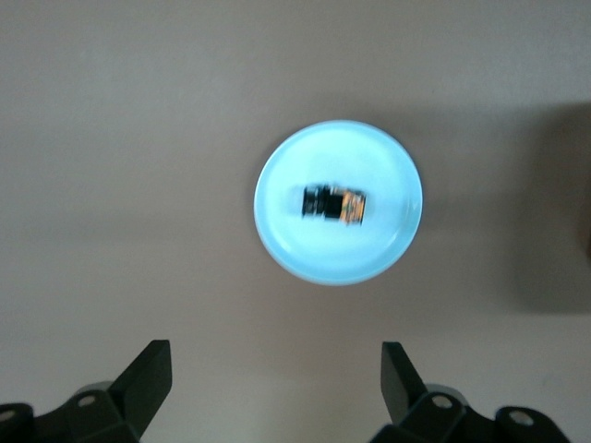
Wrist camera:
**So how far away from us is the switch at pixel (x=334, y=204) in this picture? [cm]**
Maybe 38.2 cm.

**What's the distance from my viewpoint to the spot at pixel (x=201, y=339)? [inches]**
About 18.9 in from the camera.

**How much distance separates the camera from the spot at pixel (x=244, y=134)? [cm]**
Depth: 39.3 cm.

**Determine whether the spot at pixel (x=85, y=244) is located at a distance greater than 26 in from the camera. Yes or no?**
No

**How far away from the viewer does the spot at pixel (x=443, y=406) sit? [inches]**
Close to 4.0 in.

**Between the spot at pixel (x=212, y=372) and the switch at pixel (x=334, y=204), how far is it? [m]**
About 0.300 m.

